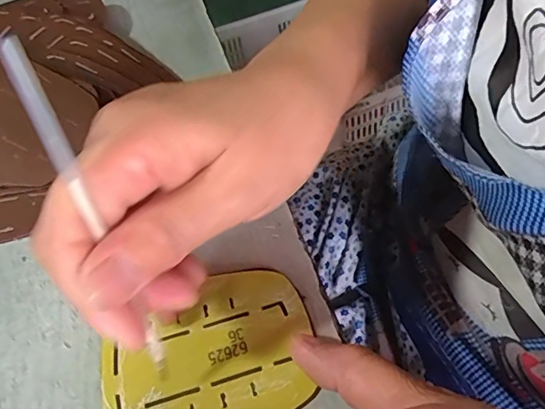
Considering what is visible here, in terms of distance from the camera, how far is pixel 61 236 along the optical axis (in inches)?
5.93

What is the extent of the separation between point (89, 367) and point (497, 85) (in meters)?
0.203

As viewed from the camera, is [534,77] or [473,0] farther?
[473,0]

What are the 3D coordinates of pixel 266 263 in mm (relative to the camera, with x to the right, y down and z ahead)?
(-2, 27, 231)

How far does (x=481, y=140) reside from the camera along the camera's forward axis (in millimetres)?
210

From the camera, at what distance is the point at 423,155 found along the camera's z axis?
0.324 m

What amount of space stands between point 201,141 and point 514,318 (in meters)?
0.176

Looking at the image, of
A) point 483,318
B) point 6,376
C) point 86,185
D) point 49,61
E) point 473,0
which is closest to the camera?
point 86,185

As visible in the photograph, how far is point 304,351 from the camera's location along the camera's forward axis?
0.190 meters

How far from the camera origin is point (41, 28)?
329mm

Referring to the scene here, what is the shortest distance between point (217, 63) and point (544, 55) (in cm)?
22.5

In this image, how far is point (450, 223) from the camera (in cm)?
27.0

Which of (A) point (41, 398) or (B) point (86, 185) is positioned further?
(A) point (41, 398)

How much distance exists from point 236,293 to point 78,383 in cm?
7.3

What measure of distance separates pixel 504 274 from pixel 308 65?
0.141 metres

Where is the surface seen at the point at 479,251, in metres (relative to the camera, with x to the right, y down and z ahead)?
(0.107, 0.024, 0.251)

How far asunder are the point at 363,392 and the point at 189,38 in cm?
27.5

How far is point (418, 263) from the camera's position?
295 mm

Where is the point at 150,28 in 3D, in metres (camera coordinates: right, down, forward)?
(-0.093, -0.135, 0.372)

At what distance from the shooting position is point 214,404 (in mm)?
196

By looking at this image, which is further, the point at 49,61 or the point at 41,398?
the point at 49,61

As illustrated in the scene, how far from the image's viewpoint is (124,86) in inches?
11.89

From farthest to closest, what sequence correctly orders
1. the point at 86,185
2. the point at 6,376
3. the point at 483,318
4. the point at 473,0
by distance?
the point at 483,318 > the point at 6,376 > the point at 473,0 > the point at 86,185
